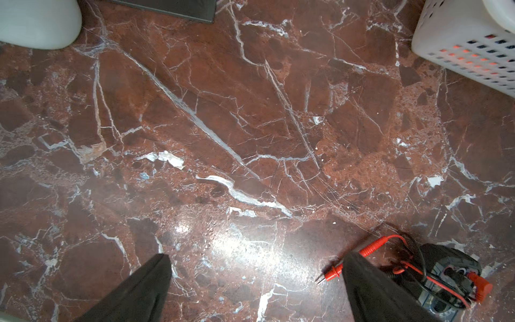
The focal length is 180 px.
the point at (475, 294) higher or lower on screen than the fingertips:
lower
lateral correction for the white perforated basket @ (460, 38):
right
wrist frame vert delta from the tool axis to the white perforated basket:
up: 10.7cm
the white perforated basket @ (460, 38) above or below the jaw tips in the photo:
above
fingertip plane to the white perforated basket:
13.2cm
